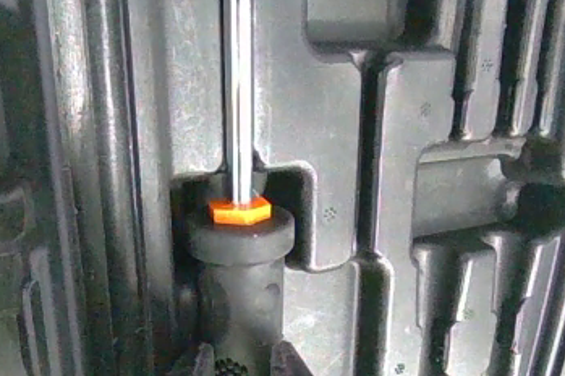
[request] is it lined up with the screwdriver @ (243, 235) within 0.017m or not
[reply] Nope
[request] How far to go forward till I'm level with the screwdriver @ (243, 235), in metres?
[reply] 0.009m
